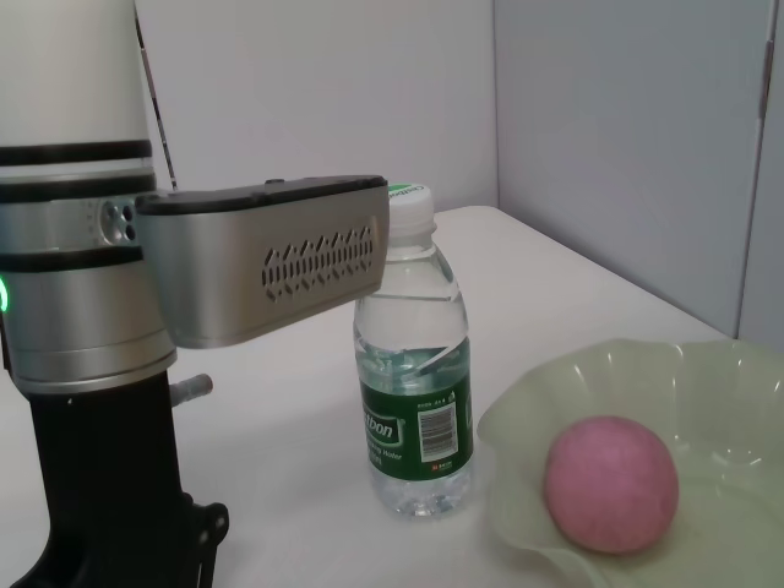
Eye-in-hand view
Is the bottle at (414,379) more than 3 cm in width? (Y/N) Y.
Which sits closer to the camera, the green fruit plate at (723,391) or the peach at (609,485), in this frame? The peach.
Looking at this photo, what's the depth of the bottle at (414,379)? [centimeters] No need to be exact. 37 cm.
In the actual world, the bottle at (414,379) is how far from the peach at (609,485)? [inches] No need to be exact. 4 in.
